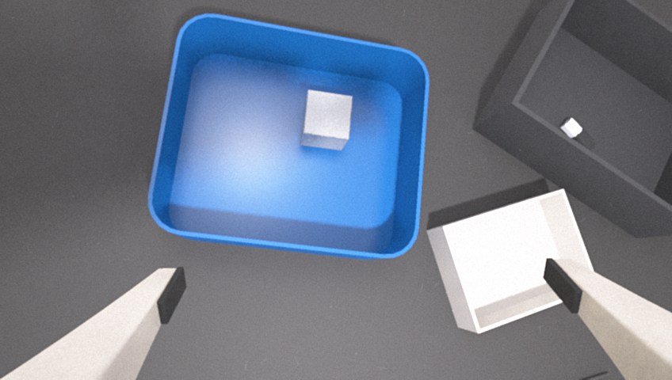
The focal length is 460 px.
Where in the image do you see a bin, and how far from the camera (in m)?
[259,156], 0.405 m

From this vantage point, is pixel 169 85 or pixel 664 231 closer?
pixel 169 85

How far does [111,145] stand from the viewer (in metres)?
0.388

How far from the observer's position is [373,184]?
1.371 feet

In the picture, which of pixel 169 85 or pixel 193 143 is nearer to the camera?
pixel 169 85

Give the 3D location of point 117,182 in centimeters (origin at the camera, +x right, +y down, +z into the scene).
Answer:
(-18.4, -0.6, 38.4)

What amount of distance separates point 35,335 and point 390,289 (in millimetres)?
288

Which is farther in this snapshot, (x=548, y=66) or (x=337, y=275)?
(x=548, y=66)

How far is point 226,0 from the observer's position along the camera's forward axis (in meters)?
0.427

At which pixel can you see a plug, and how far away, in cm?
(578,134), 44.8 cm

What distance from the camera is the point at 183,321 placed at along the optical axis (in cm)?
37.5

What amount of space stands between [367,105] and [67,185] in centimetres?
26.8

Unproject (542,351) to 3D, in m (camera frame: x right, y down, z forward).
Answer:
(0.190, 0.149, 0.421)

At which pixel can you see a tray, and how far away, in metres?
[505, 259], 0.427 metres

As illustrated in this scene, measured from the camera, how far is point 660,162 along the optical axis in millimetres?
473

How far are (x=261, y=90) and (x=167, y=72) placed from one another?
84mm

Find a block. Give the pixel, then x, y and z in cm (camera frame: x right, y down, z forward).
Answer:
(326, 119), at (-0.8, -5.8, 38.0)

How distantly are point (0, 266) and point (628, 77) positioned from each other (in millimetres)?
615

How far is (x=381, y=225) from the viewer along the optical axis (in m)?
0.413

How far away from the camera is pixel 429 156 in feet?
1.427

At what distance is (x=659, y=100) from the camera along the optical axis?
1.594 feet
